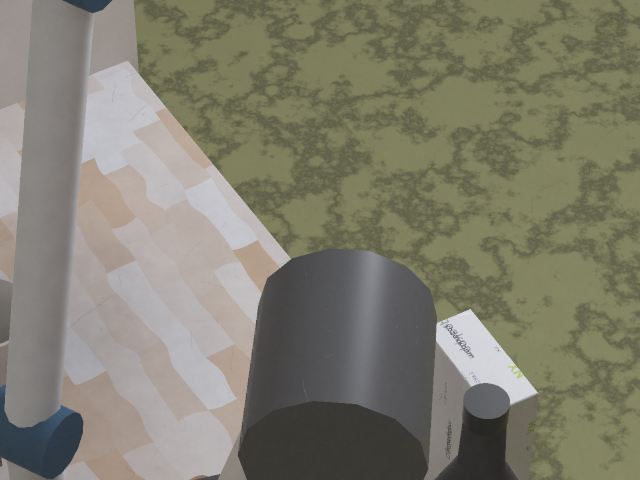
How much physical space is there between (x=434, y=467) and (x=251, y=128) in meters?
1.673

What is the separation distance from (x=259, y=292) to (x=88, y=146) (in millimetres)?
244

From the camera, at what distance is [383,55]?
339.2cm

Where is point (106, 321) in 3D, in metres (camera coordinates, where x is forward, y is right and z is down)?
(1.815, -0.182, 0.069)

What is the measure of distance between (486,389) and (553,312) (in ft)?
5.421

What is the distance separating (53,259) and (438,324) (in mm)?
302

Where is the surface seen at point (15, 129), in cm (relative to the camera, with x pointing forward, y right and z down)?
(198.2, -28.3, -10.3)

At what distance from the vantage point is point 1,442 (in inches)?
59.59

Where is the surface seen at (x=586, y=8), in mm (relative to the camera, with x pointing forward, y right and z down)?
(3475, 435, -377)

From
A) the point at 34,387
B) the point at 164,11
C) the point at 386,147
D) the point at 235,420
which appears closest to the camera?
the point at 34,387

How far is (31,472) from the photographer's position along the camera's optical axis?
1.535 metres

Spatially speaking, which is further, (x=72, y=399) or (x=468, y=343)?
(x=72, y=399)

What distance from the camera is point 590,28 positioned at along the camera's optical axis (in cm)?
344.0

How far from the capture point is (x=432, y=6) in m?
3.477

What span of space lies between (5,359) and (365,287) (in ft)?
1.965

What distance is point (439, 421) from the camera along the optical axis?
160.3 cm

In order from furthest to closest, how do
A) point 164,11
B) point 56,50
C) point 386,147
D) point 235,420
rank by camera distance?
point 164,11, point 386,147, point 235,420, point 56,50

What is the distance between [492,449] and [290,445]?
265 mm

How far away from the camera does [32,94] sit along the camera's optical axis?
1.369 meters

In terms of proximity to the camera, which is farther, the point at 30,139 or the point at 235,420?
the point at 235,420

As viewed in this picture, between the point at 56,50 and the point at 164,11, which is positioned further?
the point at 164,11

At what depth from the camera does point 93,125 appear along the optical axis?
6.517 feet

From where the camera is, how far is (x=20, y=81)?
6.538 ft
